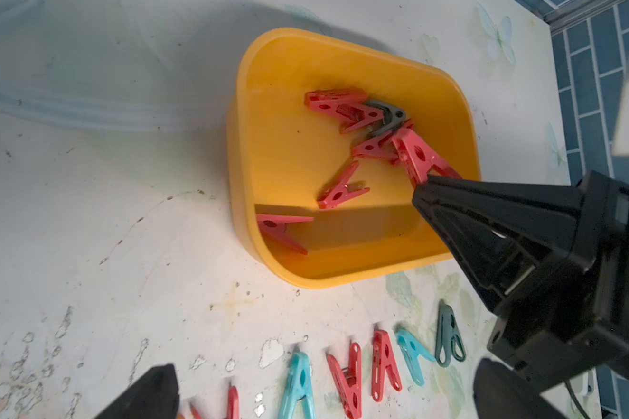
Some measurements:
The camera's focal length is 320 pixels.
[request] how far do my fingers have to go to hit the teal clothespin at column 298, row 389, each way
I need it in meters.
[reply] Go 0.021 metres to the left, 0.153 metres down and 0.089 metres forward.
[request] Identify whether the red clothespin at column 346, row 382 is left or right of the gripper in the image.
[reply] My answer: right.
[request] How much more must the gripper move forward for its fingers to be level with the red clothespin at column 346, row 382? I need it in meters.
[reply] Looks like 0.113 metres.
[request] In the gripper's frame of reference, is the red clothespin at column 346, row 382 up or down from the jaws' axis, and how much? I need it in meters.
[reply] You need 0.180 metres down.
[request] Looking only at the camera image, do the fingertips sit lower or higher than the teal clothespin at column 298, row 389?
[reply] The fingertips are higher in the camera image.
